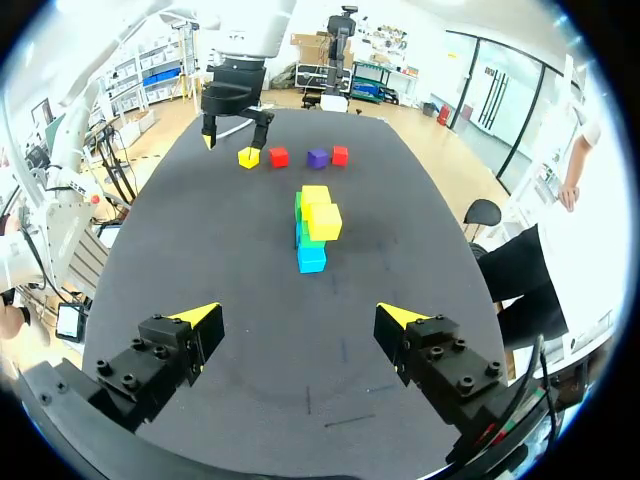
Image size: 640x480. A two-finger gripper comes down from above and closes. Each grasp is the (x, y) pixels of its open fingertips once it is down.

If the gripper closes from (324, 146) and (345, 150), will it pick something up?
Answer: No

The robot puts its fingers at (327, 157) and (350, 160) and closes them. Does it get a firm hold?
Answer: Yes

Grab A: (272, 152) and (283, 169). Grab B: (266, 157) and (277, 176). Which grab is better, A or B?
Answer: A

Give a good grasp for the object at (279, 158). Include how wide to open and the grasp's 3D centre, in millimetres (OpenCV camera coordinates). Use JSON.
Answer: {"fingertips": [[266, 153], [297, 163]], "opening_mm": 78, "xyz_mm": [-52, -156, 422]}

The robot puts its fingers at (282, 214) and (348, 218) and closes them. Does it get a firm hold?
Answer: Yes

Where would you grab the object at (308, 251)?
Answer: [[289, 223], [342, 220]]

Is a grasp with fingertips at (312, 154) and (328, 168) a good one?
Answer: Yes

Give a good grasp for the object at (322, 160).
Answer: [[299, 155], [336, 167]]

